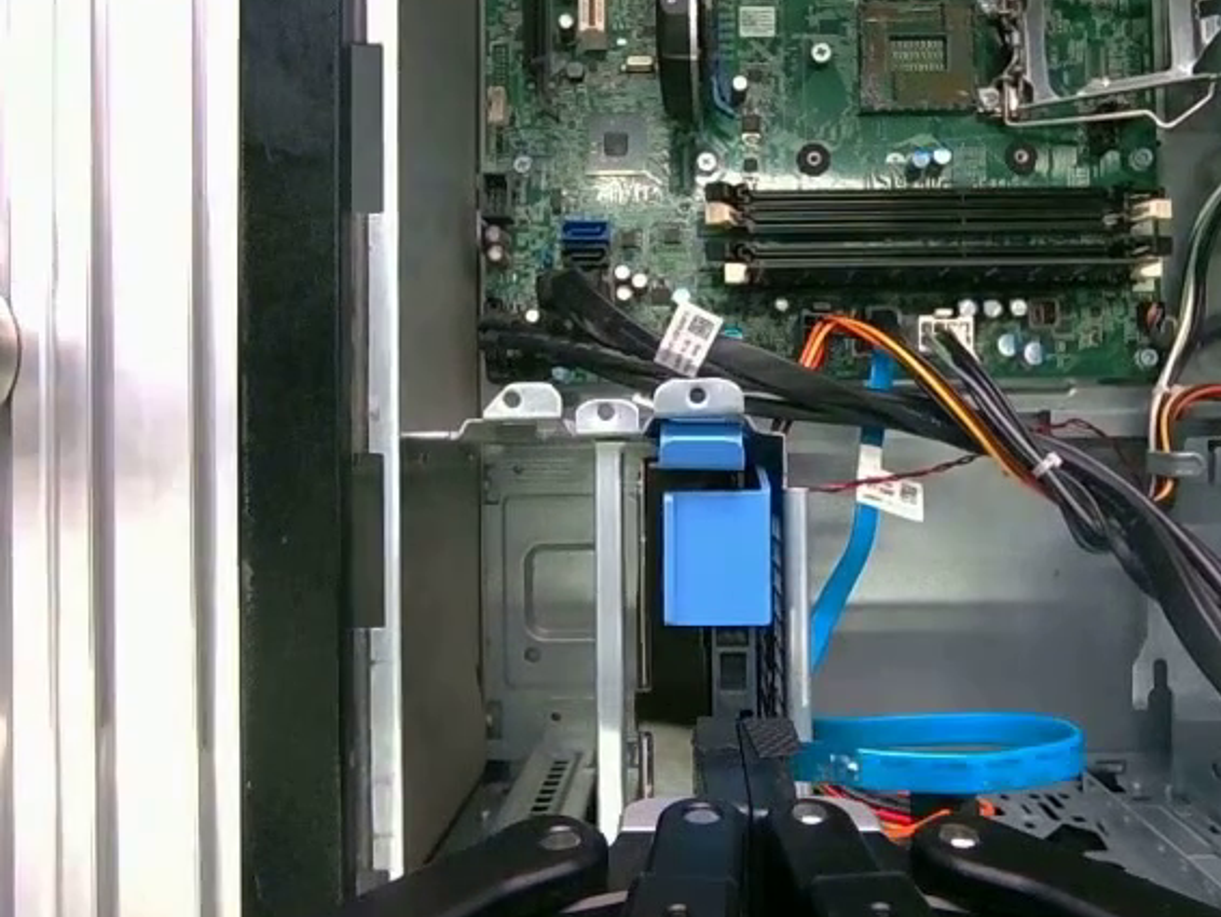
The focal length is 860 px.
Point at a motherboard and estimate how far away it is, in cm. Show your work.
Pixel: (749, 117)
Opposite edges: (484, 141), (1157, 141)
Span in the image = 1157 − 484 = 673 px
Physical span ≈ 24.4 cm
Distance from the camera = focal length × physical span ÷ span in the image = 860 × 24.4 ÷ 673 = 31.2 cm
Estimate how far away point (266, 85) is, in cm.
15.2
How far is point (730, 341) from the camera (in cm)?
24.3
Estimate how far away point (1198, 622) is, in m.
0.208
